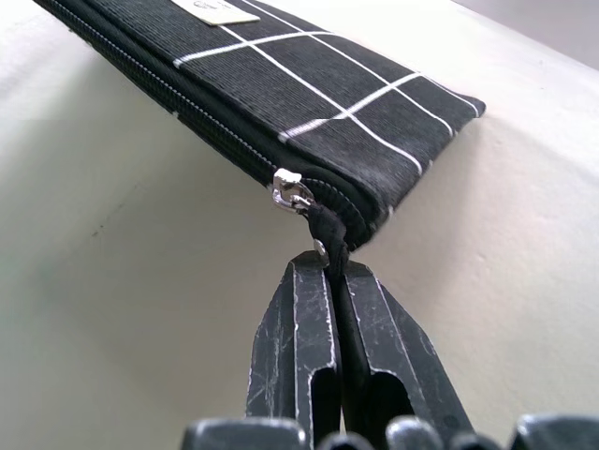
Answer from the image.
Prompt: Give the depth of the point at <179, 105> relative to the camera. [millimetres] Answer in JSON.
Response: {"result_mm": 103}

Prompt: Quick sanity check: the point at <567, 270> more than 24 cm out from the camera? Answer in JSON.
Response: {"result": false}

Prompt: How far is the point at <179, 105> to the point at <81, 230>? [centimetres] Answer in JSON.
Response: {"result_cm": 9.6}

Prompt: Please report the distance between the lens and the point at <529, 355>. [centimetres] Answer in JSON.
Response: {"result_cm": 13.3}

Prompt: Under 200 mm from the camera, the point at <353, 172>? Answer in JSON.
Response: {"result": true}

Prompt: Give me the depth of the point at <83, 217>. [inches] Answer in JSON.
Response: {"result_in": 6.6}

